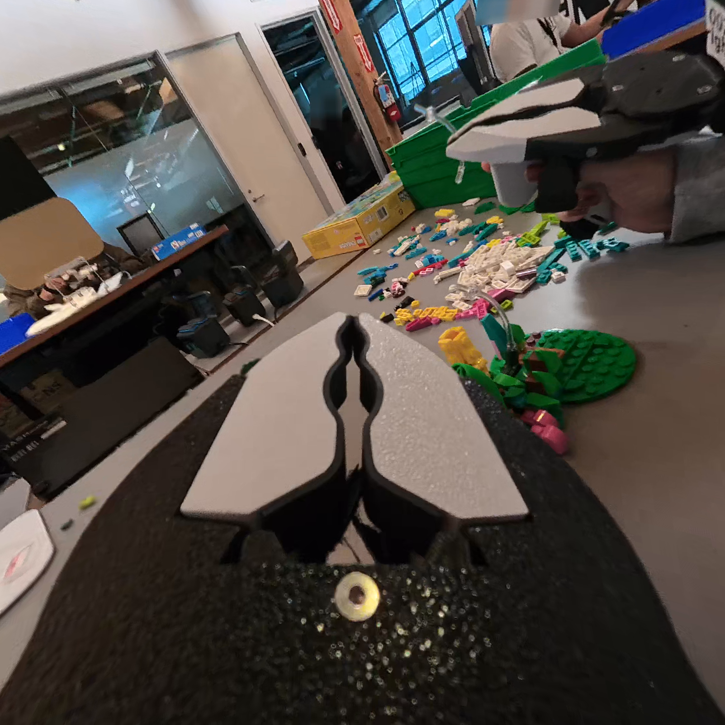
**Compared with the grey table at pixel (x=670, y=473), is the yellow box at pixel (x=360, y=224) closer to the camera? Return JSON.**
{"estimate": false}

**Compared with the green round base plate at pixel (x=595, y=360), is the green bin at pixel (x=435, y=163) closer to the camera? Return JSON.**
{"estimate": false}

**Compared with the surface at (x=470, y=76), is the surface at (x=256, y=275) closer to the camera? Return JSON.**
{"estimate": false}

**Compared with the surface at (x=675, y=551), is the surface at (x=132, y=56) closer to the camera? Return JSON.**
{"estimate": false}

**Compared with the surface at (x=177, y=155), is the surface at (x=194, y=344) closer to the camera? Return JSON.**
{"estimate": true}

